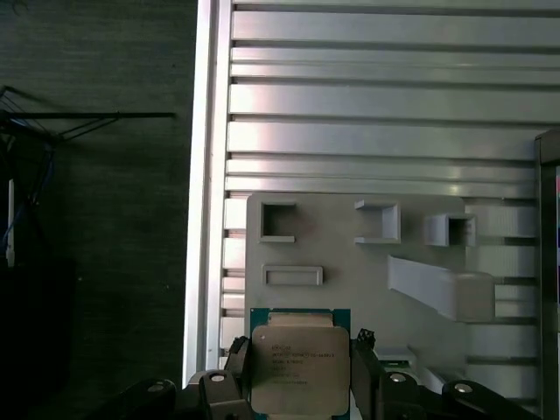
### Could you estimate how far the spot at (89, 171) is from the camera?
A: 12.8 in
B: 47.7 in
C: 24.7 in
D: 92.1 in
B

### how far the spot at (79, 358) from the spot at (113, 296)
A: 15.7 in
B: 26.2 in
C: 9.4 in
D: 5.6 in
C

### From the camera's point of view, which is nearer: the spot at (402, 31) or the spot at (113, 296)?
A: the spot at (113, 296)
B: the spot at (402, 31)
B

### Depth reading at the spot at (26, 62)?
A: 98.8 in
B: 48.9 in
B

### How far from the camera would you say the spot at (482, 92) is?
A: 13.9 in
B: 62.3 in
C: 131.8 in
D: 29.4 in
A

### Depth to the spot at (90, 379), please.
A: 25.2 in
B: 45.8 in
B

